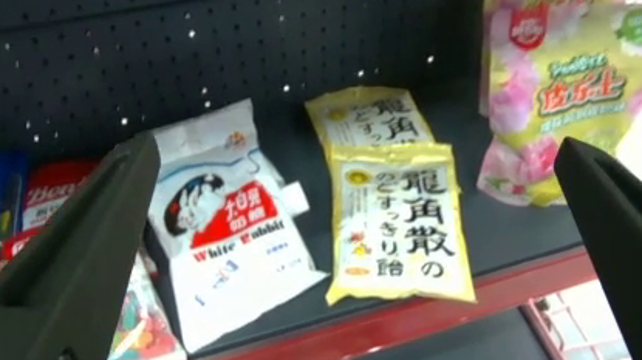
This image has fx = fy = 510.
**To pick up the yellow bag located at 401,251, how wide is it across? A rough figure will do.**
123 mm

